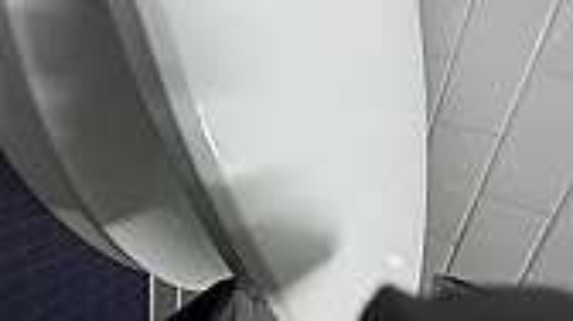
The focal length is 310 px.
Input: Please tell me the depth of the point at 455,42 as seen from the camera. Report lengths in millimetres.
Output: 342 millimetres
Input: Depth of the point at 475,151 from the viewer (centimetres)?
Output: 35.8 centimetres
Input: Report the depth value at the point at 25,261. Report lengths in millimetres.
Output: 587 millimetres
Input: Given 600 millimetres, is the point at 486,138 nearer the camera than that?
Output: yes
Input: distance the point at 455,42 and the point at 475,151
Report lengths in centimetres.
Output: 12.7 centimetres
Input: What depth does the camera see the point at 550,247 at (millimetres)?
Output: 354 millimetres
